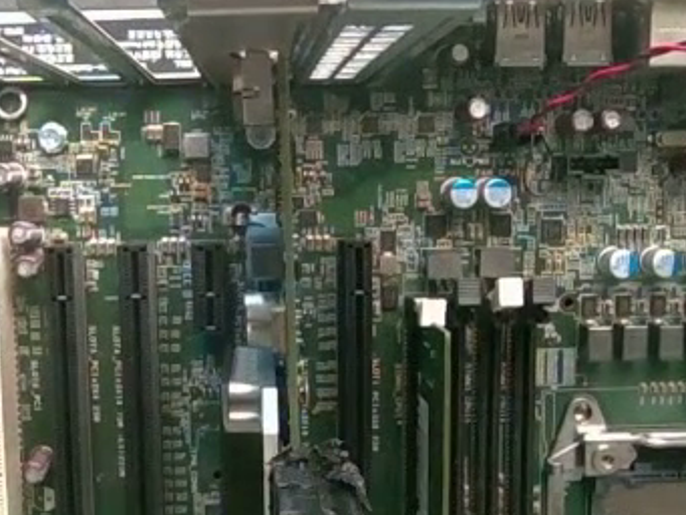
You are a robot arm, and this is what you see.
In this picture, how far from the camera is pixel 119,31?
a. 14.3 cm
b. 27.7 cm
c. 53.5 cm
-> a
In this picture, how far from the camera is pixel 119,264?
a. 21.7 cm
b. 10.2 cm
-> a
In this picture, how far from the camera is pixel 198,27?
a. 12.1 cm
b. 19.6 cm
-> a
